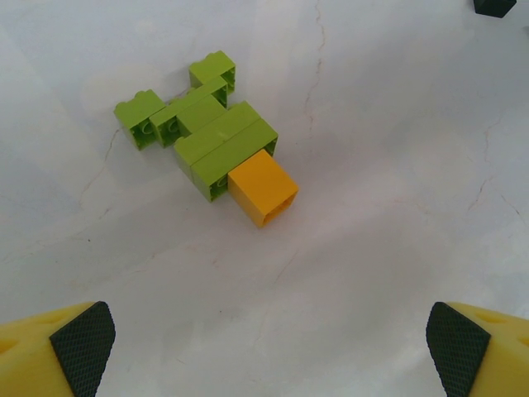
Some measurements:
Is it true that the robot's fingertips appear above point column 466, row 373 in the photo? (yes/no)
Yes.
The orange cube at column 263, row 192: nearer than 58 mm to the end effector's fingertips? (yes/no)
No.
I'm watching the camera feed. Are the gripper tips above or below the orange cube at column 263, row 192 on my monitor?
Below.
